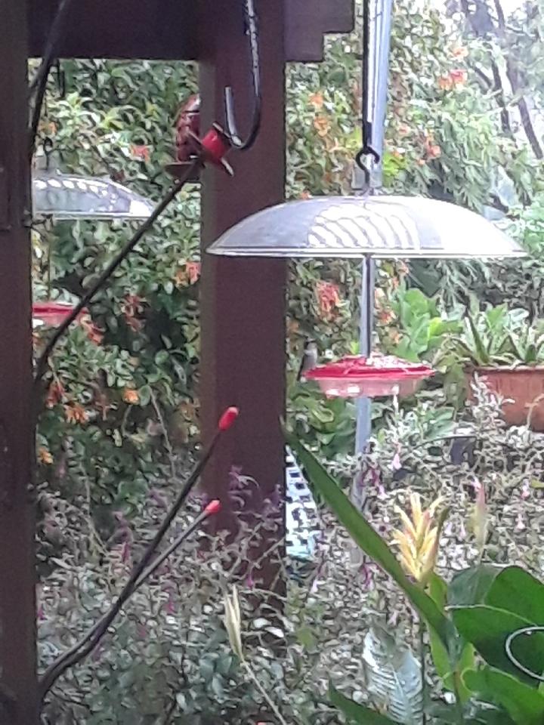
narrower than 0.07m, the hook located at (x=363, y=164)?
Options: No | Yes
Yes
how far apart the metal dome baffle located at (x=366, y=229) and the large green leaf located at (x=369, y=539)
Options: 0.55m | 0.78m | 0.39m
0.55m
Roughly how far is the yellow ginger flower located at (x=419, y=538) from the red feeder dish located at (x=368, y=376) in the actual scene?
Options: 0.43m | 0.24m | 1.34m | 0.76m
0.76m
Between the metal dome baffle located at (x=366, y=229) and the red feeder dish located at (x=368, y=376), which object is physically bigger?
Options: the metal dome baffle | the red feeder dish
the metal dome baffle
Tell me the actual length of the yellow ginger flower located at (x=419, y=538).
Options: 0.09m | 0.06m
0.09m
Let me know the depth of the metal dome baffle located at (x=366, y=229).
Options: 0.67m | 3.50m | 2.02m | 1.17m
2.02m
